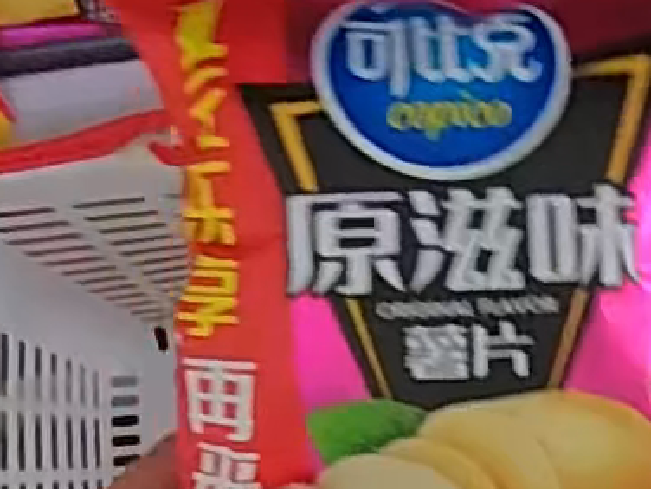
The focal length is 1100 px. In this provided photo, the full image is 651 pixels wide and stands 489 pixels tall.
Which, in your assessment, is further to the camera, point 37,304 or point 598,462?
point 37,304

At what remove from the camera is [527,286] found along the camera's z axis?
0.243 m

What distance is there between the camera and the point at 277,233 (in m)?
0.247

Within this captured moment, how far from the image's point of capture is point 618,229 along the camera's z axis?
0.244 meters

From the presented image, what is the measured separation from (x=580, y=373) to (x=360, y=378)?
0.050 metres

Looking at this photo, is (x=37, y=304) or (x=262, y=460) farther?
(x=37, y=304)

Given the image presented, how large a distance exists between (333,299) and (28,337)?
303 mm

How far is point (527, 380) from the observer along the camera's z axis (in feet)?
0.796

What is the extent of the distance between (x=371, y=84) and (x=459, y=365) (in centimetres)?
6.6

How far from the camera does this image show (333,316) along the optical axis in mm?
247

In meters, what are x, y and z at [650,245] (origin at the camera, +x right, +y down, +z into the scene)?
(0.075, 0.000, 0.247)

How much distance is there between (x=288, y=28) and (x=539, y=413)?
10.6 cm

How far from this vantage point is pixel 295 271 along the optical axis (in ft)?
0.810

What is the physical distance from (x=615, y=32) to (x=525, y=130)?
0.116 ft

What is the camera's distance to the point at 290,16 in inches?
10.41

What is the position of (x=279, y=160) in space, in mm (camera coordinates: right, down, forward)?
(-10, -18, 247)

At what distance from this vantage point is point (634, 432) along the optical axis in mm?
244

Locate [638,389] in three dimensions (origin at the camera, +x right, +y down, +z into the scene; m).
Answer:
(0.071, 0.033, 0.242)

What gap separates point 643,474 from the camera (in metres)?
0.245

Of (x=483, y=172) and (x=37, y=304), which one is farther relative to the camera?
(x=37, y=304)

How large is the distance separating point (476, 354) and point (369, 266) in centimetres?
3.1
